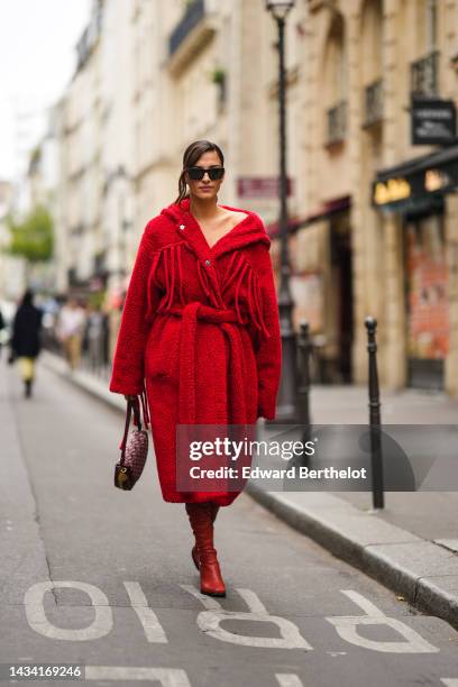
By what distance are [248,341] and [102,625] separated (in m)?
1.43

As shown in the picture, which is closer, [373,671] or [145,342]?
[373,671]

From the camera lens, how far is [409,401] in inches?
762

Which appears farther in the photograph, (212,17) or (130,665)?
(212,17)

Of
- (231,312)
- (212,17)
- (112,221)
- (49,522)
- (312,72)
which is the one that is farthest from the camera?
(112,221)

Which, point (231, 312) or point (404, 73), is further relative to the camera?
point (404, 73)

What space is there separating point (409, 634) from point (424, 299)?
51.9ft

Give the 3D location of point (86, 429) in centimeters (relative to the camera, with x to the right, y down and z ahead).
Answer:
(-173, 105, 1694)

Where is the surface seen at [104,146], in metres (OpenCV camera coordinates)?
(-6.02, -9.55, 67.38)

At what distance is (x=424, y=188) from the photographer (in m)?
18.0

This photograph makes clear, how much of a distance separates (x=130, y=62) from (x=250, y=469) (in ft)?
173

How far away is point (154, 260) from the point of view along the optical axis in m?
6.07

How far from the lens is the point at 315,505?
8969 mm

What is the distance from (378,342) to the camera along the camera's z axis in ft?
75.2

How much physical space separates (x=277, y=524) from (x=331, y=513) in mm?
666

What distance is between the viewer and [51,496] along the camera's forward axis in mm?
9875

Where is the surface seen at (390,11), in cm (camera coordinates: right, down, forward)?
(254, -523, 2192)

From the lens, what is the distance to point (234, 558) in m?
7.54

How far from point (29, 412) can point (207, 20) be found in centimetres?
2175

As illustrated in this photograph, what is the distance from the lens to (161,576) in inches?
264

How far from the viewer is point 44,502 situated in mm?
9516

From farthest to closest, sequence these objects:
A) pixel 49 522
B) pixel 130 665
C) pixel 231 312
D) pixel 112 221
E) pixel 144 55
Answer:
pixel 112 221 → pixel 144 55 → pixel 49 522 → pixel 231 312 → pixel 130 665

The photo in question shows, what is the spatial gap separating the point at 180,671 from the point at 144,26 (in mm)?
49656
